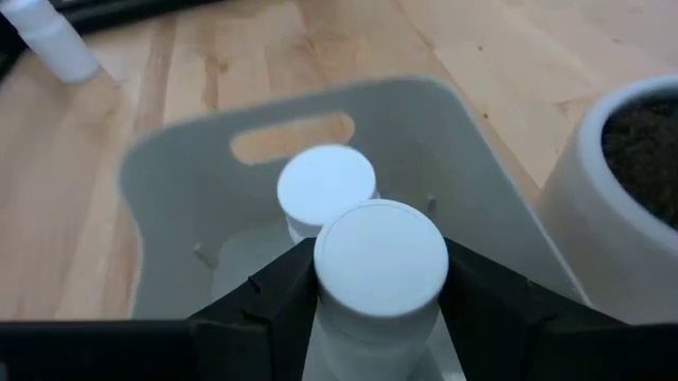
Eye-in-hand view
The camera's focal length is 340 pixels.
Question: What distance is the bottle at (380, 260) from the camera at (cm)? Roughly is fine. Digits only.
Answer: 9

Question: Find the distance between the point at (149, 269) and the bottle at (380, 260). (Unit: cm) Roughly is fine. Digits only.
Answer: 10

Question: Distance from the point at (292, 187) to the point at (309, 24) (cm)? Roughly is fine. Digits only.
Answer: 28

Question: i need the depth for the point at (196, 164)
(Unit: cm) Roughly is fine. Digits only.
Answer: 16

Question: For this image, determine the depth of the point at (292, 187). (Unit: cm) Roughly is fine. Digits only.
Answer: 12

